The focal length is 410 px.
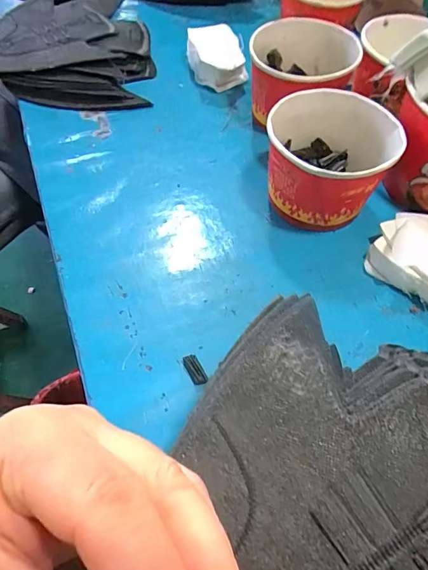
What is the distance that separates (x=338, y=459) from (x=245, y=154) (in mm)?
370

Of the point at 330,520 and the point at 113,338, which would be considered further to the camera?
the point at 113,338

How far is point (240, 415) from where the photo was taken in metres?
0.191

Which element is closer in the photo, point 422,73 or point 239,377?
point 239,377

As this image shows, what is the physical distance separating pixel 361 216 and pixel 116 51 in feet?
1.222

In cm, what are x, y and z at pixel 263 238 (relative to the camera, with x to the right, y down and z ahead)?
(4.8, -4.4, 39.5)

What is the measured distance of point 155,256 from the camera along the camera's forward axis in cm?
38.1

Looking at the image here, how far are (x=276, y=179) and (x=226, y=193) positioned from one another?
0.066 metres

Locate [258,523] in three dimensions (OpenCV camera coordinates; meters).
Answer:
(0.018, 0.099, 0.170)

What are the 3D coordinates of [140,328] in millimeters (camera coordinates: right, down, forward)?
(-61, 36, 341)

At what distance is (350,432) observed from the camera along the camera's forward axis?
0.615 feet

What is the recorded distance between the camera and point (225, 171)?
0.455 m

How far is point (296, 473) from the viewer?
0.179 m

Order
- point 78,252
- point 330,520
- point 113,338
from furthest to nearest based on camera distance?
point 78,252 > point 113,338 > point 330,520

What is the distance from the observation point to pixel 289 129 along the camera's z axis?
0.417 m

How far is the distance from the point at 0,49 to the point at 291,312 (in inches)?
20.01

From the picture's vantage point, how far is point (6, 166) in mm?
669

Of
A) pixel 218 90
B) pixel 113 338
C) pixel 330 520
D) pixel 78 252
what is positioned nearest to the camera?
pixel 330 520

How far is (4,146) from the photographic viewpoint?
0.671m

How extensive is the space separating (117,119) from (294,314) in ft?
1.221

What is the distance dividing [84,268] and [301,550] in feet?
0.918

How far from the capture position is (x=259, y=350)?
205mm

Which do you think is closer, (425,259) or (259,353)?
(259,353)
